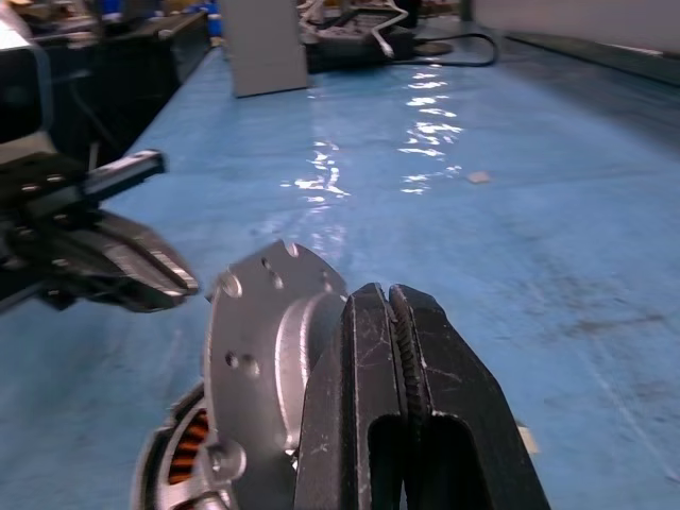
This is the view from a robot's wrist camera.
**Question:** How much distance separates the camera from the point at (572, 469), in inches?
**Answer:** Around 6.4 inches

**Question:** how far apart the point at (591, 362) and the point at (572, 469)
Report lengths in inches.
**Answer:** Around 2.4 inches

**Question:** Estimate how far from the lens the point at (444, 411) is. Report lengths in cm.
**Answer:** Around 6.1 centimeters

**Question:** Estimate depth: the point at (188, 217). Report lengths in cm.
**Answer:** Around 34.9 centimeters

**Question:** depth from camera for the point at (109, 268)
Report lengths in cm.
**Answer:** Around 15.2 centimeters

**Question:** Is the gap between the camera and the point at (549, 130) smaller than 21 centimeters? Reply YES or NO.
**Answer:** NO

